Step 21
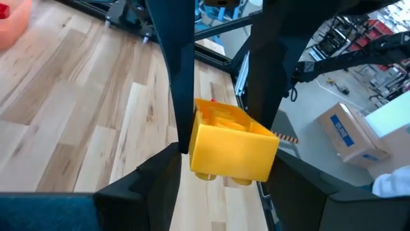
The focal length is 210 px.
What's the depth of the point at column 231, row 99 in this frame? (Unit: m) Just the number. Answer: 0.654
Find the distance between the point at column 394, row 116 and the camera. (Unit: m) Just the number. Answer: 2.932
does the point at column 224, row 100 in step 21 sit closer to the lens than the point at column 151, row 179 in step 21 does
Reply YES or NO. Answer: NO
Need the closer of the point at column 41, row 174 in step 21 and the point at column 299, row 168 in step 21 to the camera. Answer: point at column 299, row 168 in step 21
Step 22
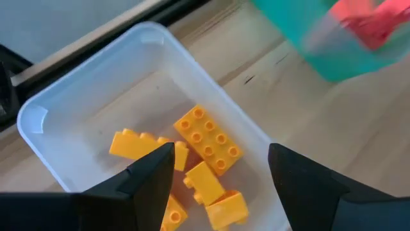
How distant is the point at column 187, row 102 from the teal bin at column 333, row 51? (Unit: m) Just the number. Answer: 0.157
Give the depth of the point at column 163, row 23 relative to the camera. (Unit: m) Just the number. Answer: 0.236
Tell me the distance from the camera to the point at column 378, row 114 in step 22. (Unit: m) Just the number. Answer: 0.239
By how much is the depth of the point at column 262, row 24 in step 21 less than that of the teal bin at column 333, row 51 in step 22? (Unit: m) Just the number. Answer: 0.096
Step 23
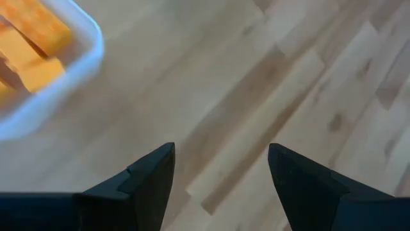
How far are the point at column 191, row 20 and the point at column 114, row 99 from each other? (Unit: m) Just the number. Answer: 0.136
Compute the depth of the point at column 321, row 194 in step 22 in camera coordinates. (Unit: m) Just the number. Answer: 0.067
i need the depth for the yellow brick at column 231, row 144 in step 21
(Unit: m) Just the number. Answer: 0.080
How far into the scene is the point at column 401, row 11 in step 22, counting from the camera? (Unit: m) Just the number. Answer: 0.199
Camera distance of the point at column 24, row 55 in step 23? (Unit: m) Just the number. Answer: 0.176
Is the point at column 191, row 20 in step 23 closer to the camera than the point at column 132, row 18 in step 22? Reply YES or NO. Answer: NO
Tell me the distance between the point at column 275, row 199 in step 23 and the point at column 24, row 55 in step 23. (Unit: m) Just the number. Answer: 0.307
